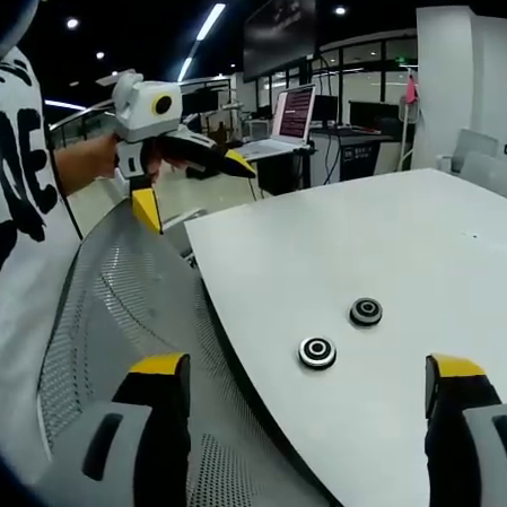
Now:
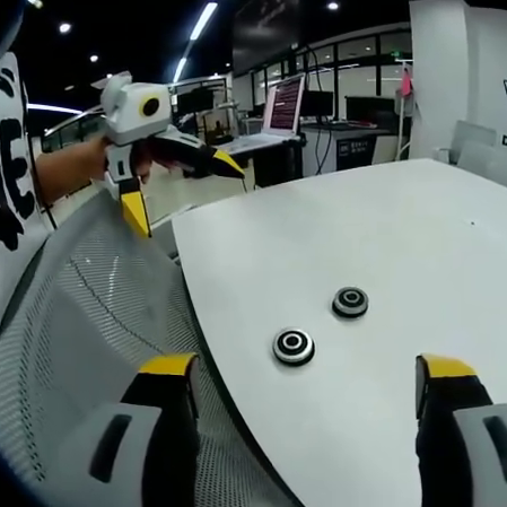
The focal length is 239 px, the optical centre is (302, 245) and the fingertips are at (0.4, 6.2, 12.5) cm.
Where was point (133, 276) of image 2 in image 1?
[150, 274]
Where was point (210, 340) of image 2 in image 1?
[237, 345]
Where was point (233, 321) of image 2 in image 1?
[257, 327]
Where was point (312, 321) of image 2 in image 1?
[331, 328]
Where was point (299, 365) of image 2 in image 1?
[323, 369]
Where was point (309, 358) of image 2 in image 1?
[332, 363]
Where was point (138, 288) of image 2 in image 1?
[155, 287]
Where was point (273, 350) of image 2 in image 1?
[300, 355]
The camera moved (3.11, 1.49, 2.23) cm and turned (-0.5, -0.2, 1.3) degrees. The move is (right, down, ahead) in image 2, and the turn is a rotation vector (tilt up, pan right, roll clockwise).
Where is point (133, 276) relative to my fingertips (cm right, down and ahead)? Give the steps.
Match in image 1: (150, 274)
Lens distortion: too large to triangulate
Depth by eye ≈ 24.5 cm
Right of the camera ≈ -21.2 cm
Down from the camera ≈ 3.8 cm
Offset = (right, down, depth) − fingertips = (-21.2, 3.8, 24.5) − (0.4, 6.2, 12.5) = (-21.6, -2.4, 12.0) cm
Would closing now pinch that exact spot? no
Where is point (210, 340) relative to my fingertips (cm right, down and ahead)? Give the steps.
Match in image 1: (237, 345)
Lens distortion: too large to triangulate
Depth by eye ≈ 25.5 cm
Right of the camera ≈ -10.9 cm
Down from the camera ≈ 11.3 cm
Offset = (right, down, depth) − fingertips = (-10.9, 11.3, 25.5) − (0.4, 6.2, 12.5) = (-11.3, 5.1, 13.0) cm
Would closing now pinch that exact spot? no
